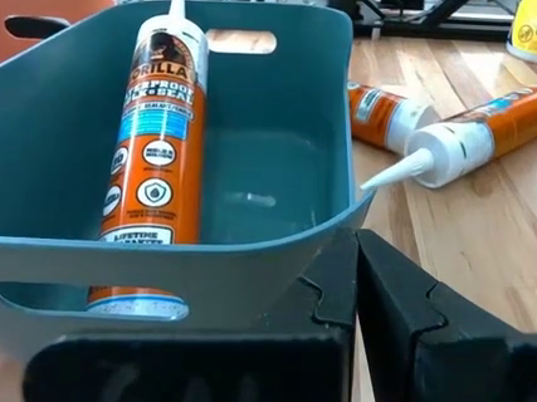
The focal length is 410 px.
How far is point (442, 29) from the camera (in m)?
0.71
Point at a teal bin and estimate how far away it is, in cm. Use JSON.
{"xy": [18, 132], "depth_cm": 21.9}
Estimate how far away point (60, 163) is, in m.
0.25
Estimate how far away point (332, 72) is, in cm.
33.6
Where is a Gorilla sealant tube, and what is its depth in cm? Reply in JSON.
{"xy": [452, 146], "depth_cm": 34.1}
